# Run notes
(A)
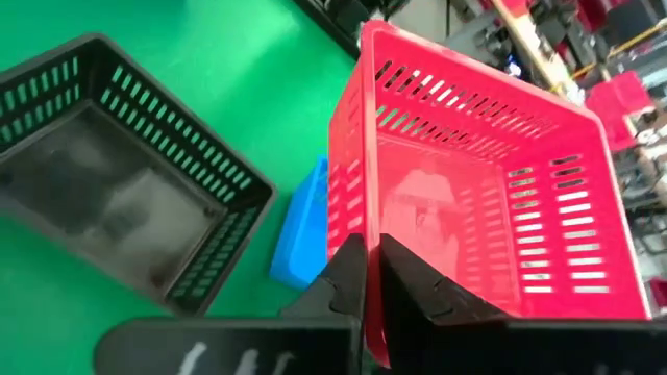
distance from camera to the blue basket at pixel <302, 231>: 27.6 centimetres.
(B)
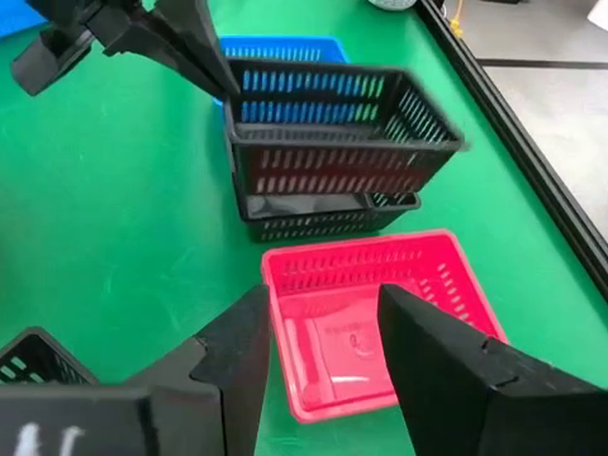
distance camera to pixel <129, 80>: 44.4 centimetres.
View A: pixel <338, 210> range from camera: 12.9 centimetres.
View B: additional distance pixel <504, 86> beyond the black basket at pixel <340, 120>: 178.3 centimetres.
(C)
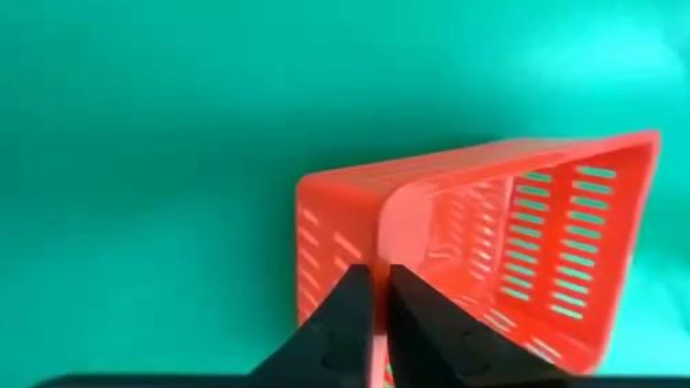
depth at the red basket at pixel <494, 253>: 22.5 centimetres.
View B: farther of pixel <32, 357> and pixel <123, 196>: Pixel <123, 196>.
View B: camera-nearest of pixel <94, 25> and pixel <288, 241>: Pixel <94, 25>.
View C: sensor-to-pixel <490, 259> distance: 22.4 centimetres.
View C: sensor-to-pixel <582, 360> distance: 20.2 centimetres.
